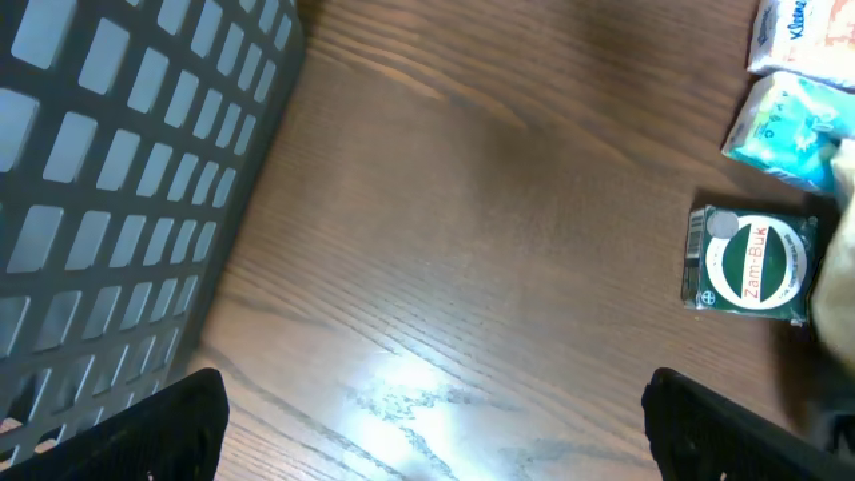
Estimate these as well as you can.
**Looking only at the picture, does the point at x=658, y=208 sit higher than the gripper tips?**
Yes.

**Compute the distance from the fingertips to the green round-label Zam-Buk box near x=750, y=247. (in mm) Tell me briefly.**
Approximately 253 mm.

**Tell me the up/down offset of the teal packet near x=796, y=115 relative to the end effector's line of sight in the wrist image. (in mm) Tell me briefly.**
Around 28 mm up, I think.

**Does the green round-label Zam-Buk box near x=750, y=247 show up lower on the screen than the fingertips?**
No.

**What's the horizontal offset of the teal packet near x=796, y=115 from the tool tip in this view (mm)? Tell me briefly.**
Something like 217 mm to the right.

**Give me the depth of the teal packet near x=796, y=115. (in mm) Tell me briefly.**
253 mm, roughly.

